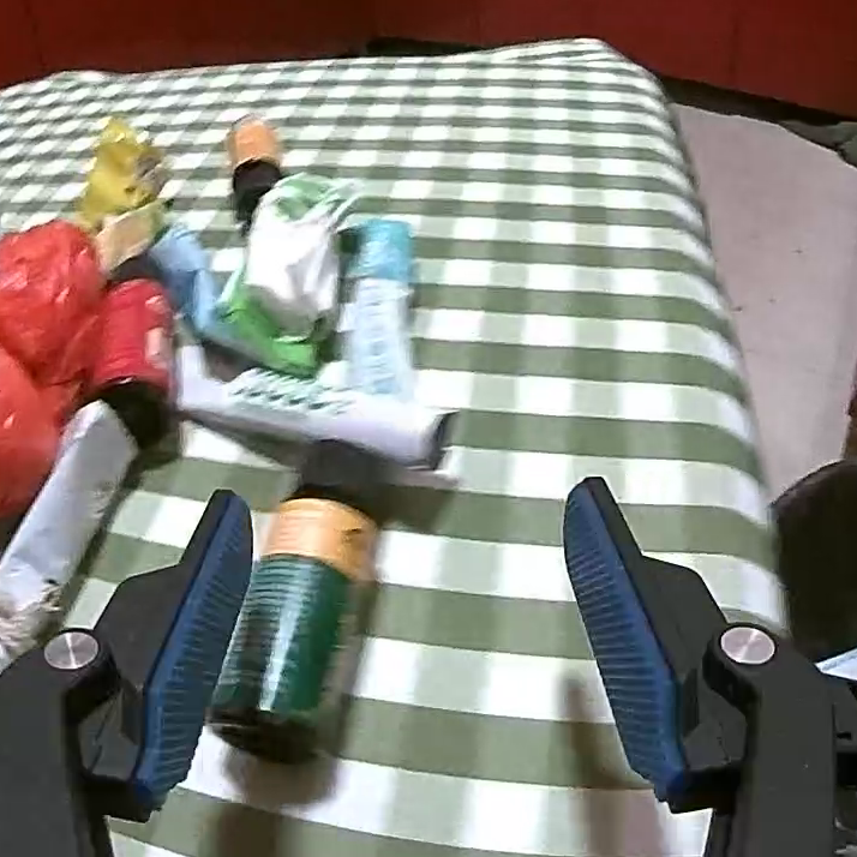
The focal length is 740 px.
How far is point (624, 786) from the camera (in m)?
0.115
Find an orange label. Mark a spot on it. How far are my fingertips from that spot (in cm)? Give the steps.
Where the fingertips would meet: pixel (413, 527), depth ≈ 12.9 cm
Orange label: pixel (311, 526), depth ≈ 14.4 cm
Forward = object depth - fingertip depth = 14.4 - 12.9 = 1.5 cm
Right of the fingertips ≈ -2.0 cm
Down from the fingertips ≈ 0.4 cm
Straight-line distance = sqrt(forward^2 + right^2 + down^2) = sqrt(1.5^2 + (-2.0)^2 + 0.4^2) = 2.5 cm
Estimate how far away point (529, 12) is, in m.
1.840
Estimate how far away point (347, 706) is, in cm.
13.4
